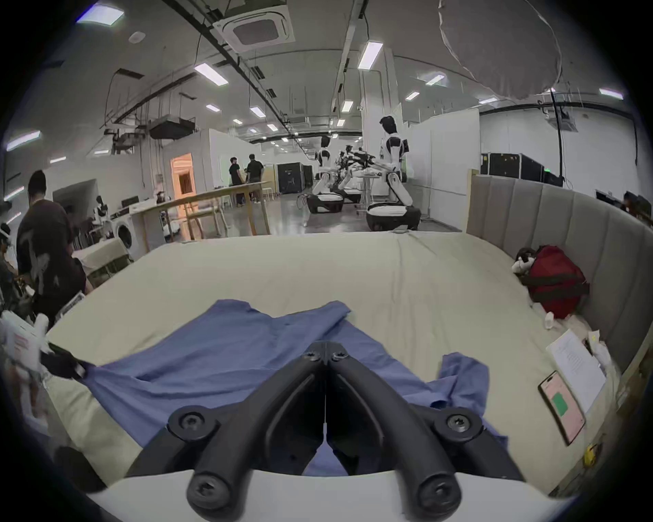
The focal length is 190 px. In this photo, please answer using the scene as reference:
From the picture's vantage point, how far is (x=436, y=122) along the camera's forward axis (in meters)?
2.140

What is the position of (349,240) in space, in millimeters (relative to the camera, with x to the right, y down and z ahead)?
(106, -94, 877)

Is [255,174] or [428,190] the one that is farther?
[255,174]

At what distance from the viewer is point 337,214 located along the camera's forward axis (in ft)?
11.813

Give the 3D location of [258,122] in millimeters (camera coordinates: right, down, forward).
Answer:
(-2710, -5522, 6151)

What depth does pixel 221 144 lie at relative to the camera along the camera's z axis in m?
5.657

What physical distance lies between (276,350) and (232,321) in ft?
0.458

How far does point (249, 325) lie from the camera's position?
1.238ft

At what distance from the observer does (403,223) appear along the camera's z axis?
2.224 metres

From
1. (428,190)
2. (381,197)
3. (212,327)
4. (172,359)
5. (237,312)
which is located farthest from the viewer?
(381,197)

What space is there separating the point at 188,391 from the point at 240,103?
8729 millimetres

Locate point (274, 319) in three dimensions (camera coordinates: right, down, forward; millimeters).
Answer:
(-111, 125, 395)

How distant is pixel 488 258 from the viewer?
0.598 m

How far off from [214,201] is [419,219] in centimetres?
297.8

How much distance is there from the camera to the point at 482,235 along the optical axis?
0.781 metres

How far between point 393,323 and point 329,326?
0.437 feet

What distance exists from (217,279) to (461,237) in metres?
1.114

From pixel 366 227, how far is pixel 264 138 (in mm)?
6740

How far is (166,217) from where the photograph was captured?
214.1 cm

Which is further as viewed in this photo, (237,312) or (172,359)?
(237,312)

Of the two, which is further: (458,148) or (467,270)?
(458,148)

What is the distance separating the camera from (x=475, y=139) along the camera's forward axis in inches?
63.18

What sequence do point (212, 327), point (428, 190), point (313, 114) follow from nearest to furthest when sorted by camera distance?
point (212, 327) < point (428, 190) < point (313, 114)
